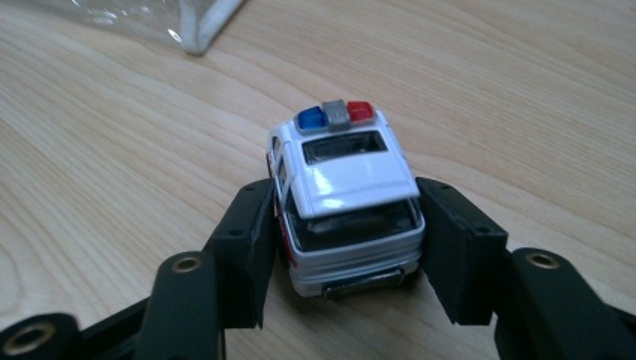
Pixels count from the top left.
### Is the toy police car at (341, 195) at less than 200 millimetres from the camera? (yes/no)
yes

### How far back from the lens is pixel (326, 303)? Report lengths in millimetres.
102 millimetres or so.

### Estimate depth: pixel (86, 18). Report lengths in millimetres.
The camera is 182 millimetres from pixel (86, 18).

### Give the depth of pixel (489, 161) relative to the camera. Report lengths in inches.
Somewhere near 5.2 inches.

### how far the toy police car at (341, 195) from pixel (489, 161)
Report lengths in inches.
~3.4 inches

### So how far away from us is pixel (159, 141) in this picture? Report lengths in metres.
The depth is 0.136 metres.

